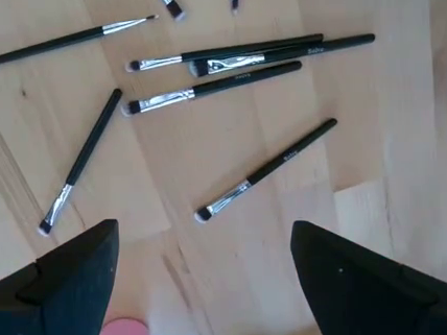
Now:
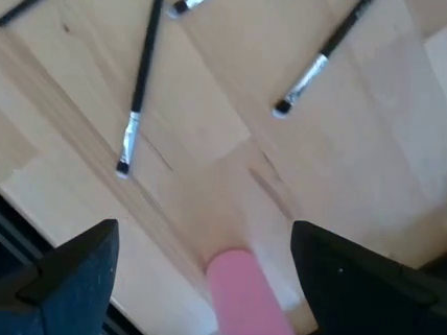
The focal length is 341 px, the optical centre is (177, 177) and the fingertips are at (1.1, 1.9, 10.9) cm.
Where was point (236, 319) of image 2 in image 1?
out of view
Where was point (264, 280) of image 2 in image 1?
out of view
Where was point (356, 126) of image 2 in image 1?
[263, 245]
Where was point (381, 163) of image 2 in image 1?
[277, 280]
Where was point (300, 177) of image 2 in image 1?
[205, 273]
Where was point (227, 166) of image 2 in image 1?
[143, 247]
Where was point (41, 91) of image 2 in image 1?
out of view
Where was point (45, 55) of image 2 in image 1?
out of view
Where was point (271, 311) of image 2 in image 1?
out of view
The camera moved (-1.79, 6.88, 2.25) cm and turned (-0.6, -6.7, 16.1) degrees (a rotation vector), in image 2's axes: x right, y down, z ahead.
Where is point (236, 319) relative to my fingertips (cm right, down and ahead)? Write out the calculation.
Match in image 1: out of view, so can't triangulate
Depth ≈ 23.0 cm
Right of the camera = (x - centre x) * depth / focal length = (236 - 177) * 23.0 / 341 = 4.0 cm
Down from the camera = (y - centre y) * depth / focal length = (319 - 177) * 23.0 / 341 = 9.6 cm
From the fingertips = (right, down, depth) - fingertips = (4.0, 9.6, 23.0) - (1.1, 1.9, 10.9) = (2.9, 7.7, 12.1) cm
Between the fingers? no
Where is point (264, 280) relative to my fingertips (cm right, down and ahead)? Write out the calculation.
Match in image 1: out of view, so can't triangulate
Depth ≈ 27.2 cm
Right of the camera = (x - centre x) * depth / focal length = (264 - 177) * 27.2 / 341 = 6.9 cm
Down from the camera = (y - centre y) * depth / focal length = (280 - 177) * 27.2 / 341 = 8.2 cm
From the fingertips = (right, down, depth) - fingertips = (6.9, 8.2, 27.2) - (1.1, 1.9, 10.9) = (5.8, 6.3, 16.3) cm
Between the fingers? no
